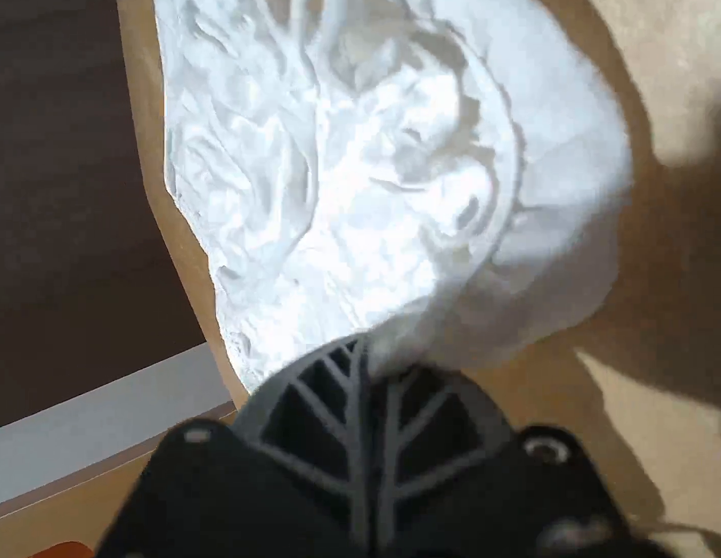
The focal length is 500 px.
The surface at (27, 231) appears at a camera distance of 155.7 cm.
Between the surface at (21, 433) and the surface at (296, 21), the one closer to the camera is the surface at (296, 21).
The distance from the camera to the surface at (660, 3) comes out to 6.6 cm.
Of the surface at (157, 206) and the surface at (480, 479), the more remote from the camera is the surface at (157, 206).
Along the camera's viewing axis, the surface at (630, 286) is 9.6 cm out.
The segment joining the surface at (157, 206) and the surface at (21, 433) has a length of 105.5 cm.
